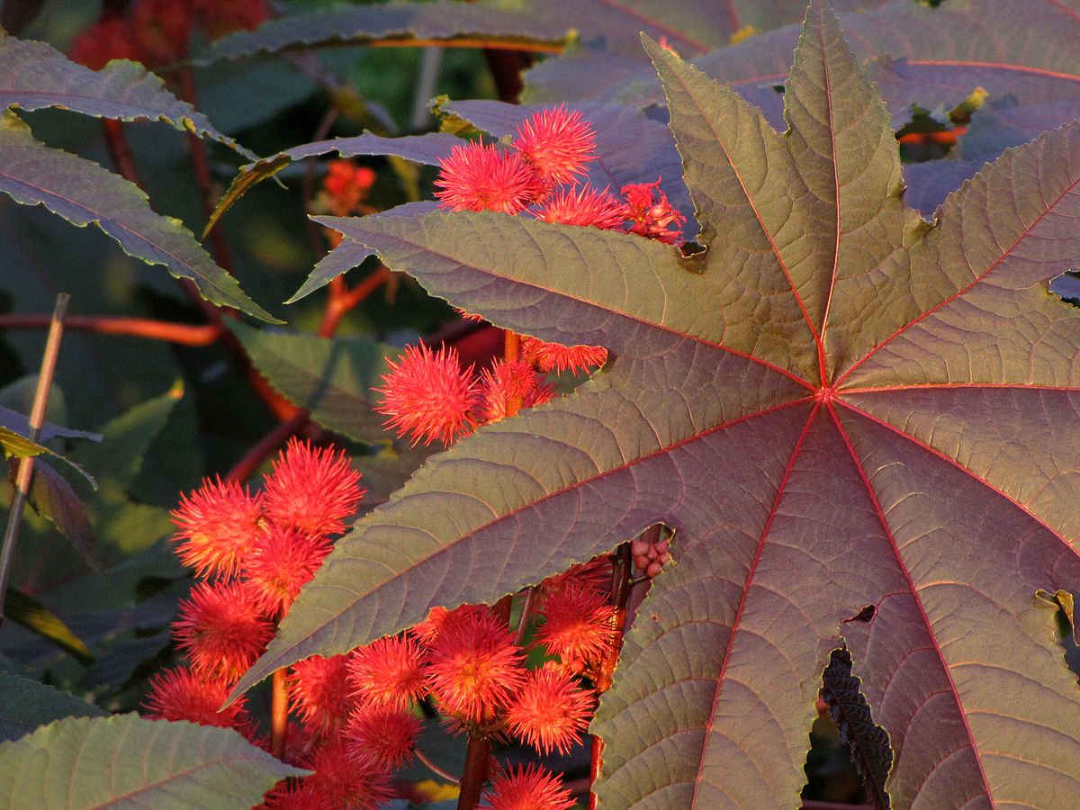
(1) How wide is the spiky red seed pod located at [474, 666] where the fingers would close on it?
Solution: Roughly 31 millimeters.
(2) How wide is the red spiny fruit cluster located at [538, 194] where the fingers would close on it?
Solution: Roughly 67 millimeters.
(3) please estimate depth for the green leaf located at [341, 147]
Solution: Roughly 553 millimeters.
(4) Depth to the spiky red seed pod located at [474, 666], please.
Solution: Roughly 479 millimeters.
